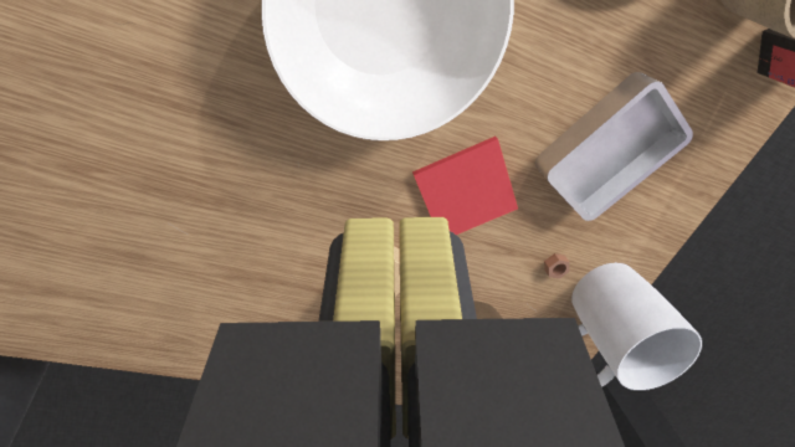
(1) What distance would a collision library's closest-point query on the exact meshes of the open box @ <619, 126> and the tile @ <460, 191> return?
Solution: 0.9 inches
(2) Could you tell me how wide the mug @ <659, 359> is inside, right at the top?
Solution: 2.8 inches
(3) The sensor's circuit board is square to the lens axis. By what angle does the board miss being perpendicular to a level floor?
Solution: 55°
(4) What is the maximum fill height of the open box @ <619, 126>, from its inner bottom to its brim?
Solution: 0.7 inches
